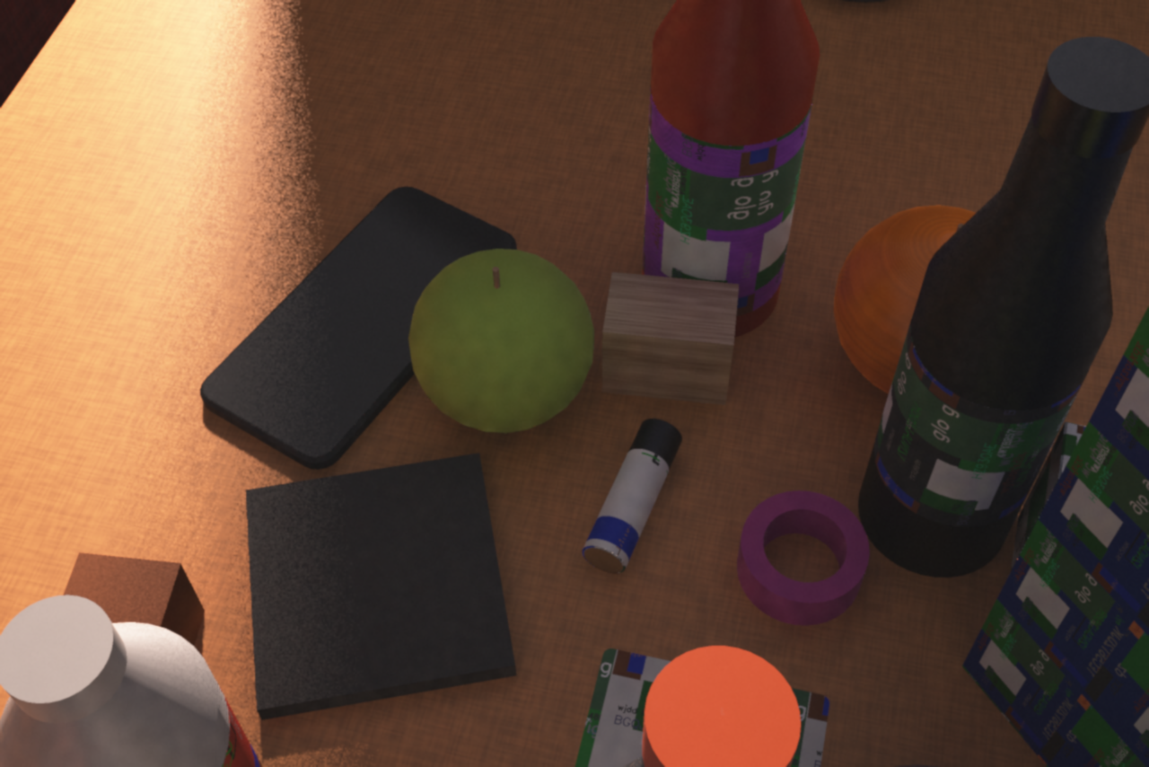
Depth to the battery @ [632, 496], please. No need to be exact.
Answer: roughly 54 cm
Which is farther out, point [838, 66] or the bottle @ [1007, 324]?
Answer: point [838, 66]
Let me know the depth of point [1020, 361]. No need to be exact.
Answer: roughly 43 cm
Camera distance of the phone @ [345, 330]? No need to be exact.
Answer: roughly 61 cm
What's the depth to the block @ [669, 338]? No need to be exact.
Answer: roughly 56 cm
